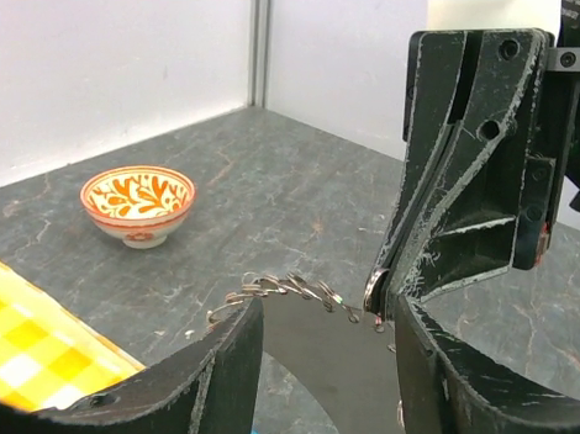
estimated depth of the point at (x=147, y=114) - 31.7 in
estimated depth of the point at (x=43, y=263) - 20.2 in
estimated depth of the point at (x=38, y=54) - 25.3 in
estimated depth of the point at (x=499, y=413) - 2.3 in
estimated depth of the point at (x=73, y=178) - 26.0 in
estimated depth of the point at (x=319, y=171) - 29.2 in
